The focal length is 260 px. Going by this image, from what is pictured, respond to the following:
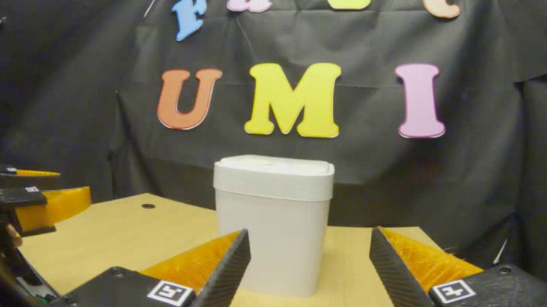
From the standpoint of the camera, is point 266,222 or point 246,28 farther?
point 246,28

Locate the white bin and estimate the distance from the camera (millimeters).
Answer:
(274,222), 395 millimeters

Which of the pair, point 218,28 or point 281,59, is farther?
point 218,28

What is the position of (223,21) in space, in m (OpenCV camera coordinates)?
(-0.262, -0.689, 0.992)

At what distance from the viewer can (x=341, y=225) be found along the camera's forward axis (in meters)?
0.86

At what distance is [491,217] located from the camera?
0.63m

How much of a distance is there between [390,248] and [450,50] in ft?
3.02

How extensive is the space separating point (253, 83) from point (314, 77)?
24.6cm

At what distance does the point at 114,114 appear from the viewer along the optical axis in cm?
105.4

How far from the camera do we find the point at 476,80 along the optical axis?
2.076 ft

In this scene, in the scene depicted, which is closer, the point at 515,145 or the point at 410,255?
the point at 410,255

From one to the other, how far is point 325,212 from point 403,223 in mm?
573

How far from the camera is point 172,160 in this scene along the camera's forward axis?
102.3 cm

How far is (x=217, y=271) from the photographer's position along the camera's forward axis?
10.4cm

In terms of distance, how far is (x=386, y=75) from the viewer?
776 millimetres

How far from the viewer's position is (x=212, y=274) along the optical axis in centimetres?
10.2

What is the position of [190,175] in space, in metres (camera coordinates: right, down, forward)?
(-0.351, 0.111, 1.001)

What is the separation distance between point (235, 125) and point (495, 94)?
1.03 m
